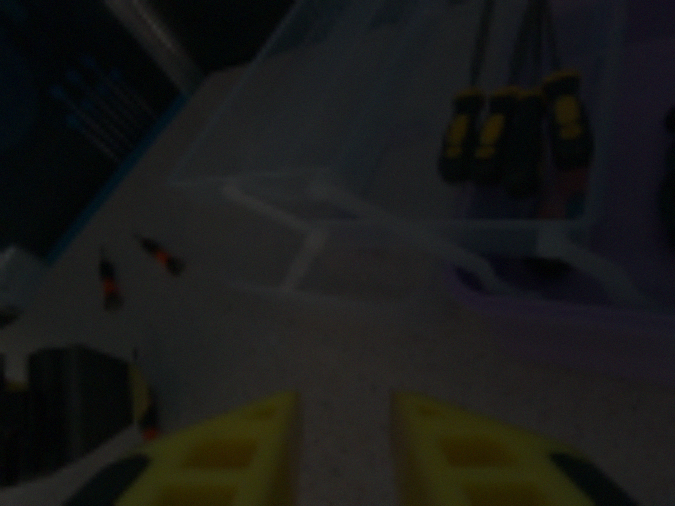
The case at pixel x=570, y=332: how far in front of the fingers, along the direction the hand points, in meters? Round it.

0.06 meters

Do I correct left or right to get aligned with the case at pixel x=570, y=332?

right

